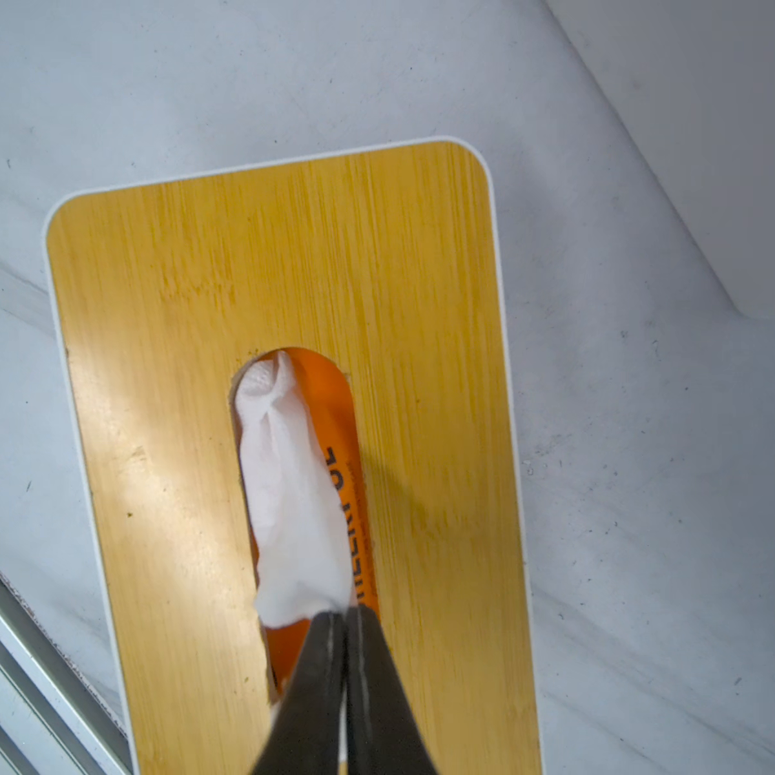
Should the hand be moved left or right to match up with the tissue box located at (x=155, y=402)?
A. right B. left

B

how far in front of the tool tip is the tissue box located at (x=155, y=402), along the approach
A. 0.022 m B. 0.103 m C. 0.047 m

C

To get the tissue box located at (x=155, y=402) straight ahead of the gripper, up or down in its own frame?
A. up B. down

A

